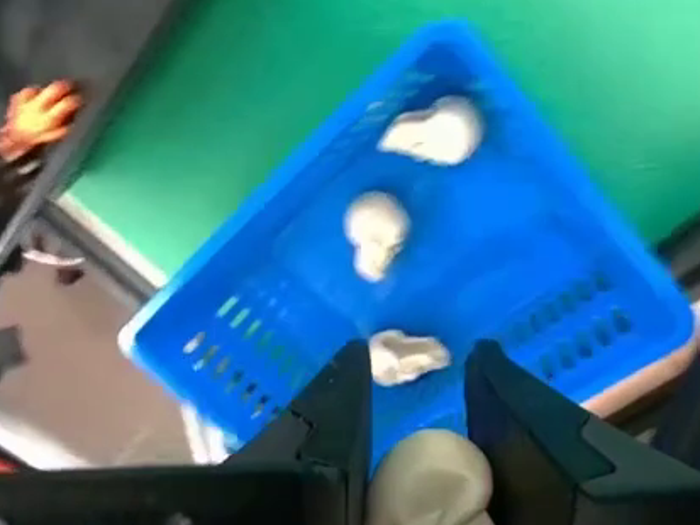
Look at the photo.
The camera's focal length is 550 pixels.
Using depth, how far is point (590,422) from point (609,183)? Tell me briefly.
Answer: 191mm or so.
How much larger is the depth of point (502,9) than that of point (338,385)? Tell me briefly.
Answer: Looks like 133mm.
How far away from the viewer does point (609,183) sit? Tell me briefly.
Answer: 234mm or so.
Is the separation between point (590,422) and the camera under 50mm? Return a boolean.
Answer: False
